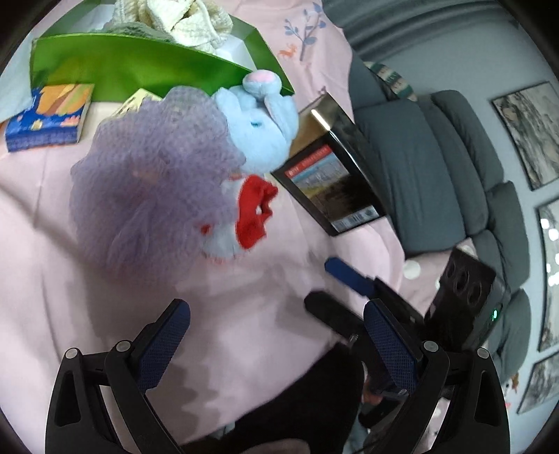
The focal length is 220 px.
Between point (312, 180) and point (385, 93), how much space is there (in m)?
1.049

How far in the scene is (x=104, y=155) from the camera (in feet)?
0.286

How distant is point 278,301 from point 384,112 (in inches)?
35.59

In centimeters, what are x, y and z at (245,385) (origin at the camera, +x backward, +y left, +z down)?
(-14.4, 2.5, 11.8)

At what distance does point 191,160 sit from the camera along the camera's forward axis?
11.4 centimetres

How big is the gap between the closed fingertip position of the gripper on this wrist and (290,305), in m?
0.079

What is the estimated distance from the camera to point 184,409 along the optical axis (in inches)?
4.07

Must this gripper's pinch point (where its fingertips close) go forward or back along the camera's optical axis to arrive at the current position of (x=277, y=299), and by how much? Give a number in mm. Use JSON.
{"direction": "forward", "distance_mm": 62}

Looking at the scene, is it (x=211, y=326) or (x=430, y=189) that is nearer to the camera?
(x=211, y=326)

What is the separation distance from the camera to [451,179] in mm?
684

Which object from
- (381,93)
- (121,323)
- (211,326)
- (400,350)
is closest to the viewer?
(400,350)

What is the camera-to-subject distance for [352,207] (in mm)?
239

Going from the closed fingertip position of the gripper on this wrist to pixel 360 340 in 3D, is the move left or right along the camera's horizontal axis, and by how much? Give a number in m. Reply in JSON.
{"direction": "right", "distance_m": 0.050}

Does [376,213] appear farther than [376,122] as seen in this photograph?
No

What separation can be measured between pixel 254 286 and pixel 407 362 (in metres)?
0.136

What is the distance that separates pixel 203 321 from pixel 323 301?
8.3cm

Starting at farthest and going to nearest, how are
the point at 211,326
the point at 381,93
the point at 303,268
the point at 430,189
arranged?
the point at 381,93 > the point at 430,189 > the point at 303,268 > the point at 211,326

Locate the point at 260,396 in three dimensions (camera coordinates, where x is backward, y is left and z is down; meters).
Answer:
(-0.150, 0.014, 0.137)

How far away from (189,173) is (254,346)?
0.457 ft

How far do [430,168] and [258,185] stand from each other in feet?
2.783

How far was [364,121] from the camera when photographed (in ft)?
2.420

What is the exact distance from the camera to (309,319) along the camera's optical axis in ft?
0.706

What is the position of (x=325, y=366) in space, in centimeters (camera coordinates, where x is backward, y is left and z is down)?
(-20.9, -5.4, 14.4)

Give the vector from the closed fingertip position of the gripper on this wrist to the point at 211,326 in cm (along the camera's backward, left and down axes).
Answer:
(-1.0, 4.7, 2.8)

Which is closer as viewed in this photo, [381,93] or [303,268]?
[303,268]

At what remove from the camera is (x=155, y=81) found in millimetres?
130

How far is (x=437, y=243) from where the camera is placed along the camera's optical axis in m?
0.659
